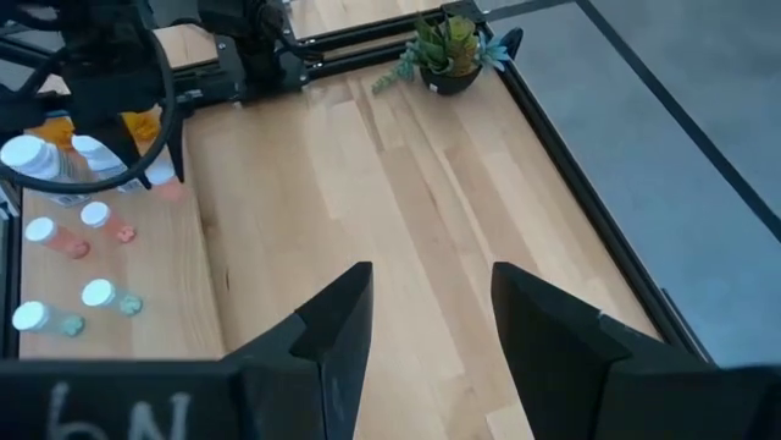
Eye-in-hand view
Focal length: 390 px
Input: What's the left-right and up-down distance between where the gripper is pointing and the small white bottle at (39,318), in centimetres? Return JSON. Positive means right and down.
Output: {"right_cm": -33.6, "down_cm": 15.8}
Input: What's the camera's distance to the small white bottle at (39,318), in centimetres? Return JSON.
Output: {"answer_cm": 36.0}
